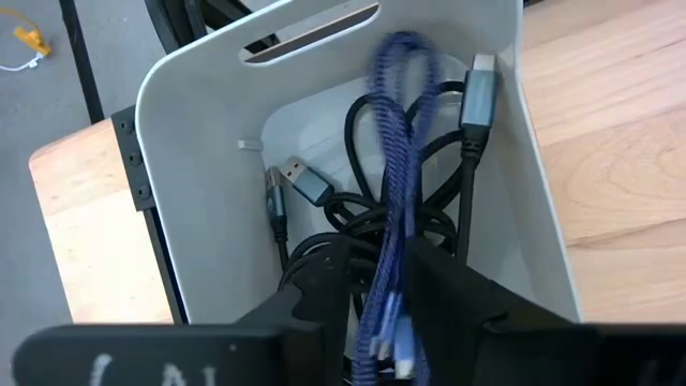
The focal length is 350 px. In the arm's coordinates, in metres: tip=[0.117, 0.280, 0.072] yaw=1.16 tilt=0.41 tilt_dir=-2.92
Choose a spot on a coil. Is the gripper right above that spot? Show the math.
Coil: pixel (392, 231)
Where the gripper would land: (392, 239)
Offset right in the image ≈ 0.000 m
Offset up in the image ≈ 0.003 m
Image right, in the arm's axes = (cos(yaw), sin(yaw)) = (cos(1.16), sin(1.16)) = (0.399, 0.917)
Image up, in the arm's axes = (-sin(yaw), cos(yaw)) = (-0.917, 0.399)
Move = offset right * image right + offset up * image up = 0.000 * (0.399, 0.917) + 0.003 * (-0.917, 0.399) = (-0.003, 0.001) m
New position = tip + move = (0.117, 0.280) + (-0.003, 0.001) = (0.114, 0.281) m
Length of the move = sqrt((-0.003)^2 + 0.001^2) = 0.003 m
Lined up (within 0.02 m)? 0.003 < 0.02, so yes
